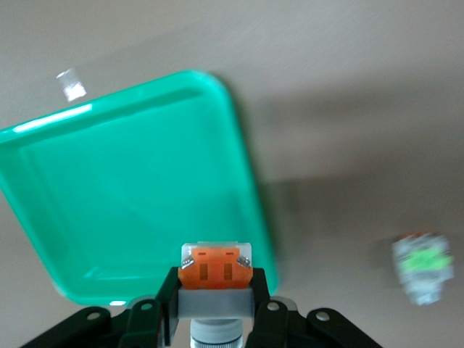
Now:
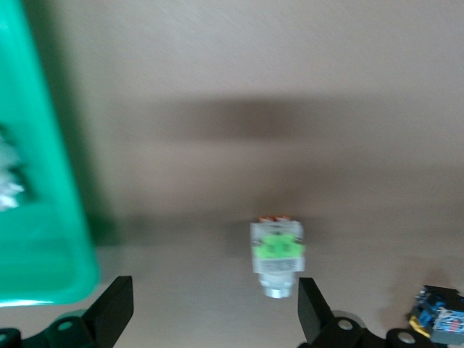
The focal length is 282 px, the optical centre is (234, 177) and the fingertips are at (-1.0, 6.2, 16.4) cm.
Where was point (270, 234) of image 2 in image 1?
[418, 249]
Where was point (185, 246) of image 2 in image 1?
[336, 259]
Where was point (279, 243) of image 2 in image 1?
[427, 255]
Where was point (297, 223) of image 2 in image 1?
[441, 237]
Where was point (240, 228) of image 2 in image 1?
[385, 244]
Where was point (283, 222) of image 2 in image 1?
[427, 237]
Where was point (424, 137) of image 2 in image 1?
out of view
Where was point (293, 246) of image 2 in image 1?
[442, 258]
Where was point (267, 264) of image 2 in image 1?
[418, 272]
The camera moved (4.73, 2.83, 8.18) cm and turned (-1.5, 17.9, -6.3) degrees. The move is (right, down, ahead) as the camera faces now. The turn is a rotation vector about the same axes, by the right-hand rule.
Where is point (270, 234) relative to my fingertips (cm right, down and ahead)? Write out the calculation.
In image 1: (418, 249)
Lens distortion: small
Corrected for the turn = (418, 249) rotated by (1.5, -17.9, 6.3) degrees = (303, 245)
Shift in x = 303 - 270 = 33 px
Pixels from centre = 303 - 234 = 69 px
Depth = (focal length * move right - pixels from centre * move ahead) / shift = (282 * 4.73 - 69 * 8.18) / 33 = (1333.86 - 564.42) / 33 = 769.44 / 33 = 23.3 cm
Right of the camera = (x - centre x) * depth / focal length = (270 - 234) * 23.3 / 282 = 3.0 cm
Down from the camera = (y - centre y) * depth / focal length = (234 - 177) * 23.3 / 282 = 4.7 cm
Offset = (right, down, depth) - fingertips = (3.0, 4.7, 23.3) - (-1.0, 6.2, 16.4) = (4.0, -1.5, 6.9) cm
Between the fingers? no
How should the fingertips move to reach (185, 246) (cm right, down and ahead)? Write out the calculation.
In image 1: (336, 259)
Lens distortion: small
Corrected for the turn = (336, 259) rotated by (1.5, -17.9, 6.3) degrees = (235, 252)
Shift in x = 235 - 185 = 50 px
Pixels from centre = 235 - 234 = 1 px
Depth = (focal length * move right - pixels from centre * move ahead) / shift = (282 * 4.73 - 1 * 8.18) / 50 = (1333.86 - 8.18) / 50 = 1325.68 / 50 = 26.5 cm
Right of the camera = (x - centre x) * depth / focal length = (185 - 234) * 26.5 / 282 = -4.6 cm
Down from the camera = (y - centre y) * depth / focal length = (246 - 177) * 26.5 / 282 = 6.5 cm
Offset = (right, down, depth) - fingertips = (-4.6, 6.5, 26.5) - (-1.0, 6.2, 16.4) = (-3.6, 0.3, 10.1) cm
Between the fingers? no
